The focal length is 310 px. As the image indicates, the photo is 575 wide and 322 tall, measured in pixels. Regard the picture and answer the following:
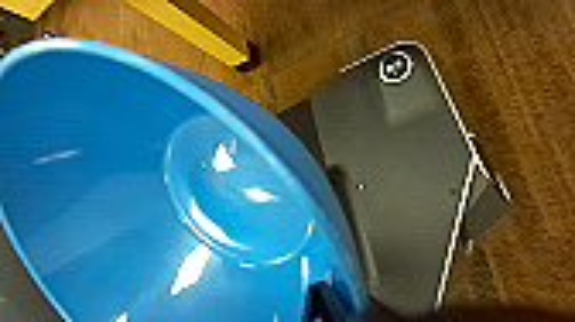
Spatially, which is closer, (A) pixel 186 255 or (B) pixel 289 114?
(A) pixel 186 255

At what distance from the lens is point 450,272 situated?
42.0cm

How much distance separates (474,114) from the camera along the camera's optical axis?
2.310 ft

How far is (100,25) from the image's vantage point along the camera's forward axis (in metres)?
1.726

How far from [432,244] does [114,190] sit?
41.2cm

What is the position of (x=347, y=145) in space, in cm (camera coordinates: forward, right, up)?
(54.9, 10.7, 2.7)

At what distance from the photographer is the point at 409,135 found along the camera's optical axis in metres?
0.492

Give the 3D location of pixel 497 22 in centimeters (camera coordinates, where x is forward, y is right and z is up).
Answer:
(69.8, 47.8, 31.4)

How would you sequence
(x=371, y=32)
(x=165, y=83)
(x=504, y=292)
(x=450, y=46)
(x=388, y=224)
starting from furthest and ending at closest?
(x=371, y=32) → (x=450, y=46) → (x=504, y=292) → (x=388, y=224) → (x=165, y=83)

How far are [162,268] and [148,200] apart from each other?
4.2cm

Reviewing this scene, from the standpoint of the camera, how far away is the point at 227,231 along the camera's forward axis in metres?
0.191

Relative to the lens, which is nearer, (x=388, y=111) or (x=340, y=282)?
(x=340, y=282)

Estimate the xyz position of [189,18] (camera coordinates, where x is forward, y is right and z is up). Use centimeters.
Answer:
(79.5, -24.9, 36.6)

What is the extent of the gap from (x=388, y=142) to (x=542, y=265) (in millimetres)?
438

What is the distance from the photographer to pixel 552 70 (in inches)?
25.21

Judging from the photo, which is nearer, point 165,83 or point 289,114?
point 165,83

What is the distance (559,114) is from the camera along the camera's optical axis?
2.059ft

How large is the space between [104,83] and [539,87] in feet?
2.649

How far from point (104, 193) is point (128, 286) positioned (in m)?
0.055

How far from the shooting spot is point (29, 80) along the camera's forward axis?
0.410 feet

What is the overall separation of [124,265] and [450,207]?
409 millimetres

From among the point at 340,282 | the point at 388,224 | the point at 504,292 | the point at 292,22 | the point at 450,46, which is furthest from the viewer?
the point at 292,22

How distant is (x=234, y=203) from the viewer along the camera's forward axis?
18.5 cm
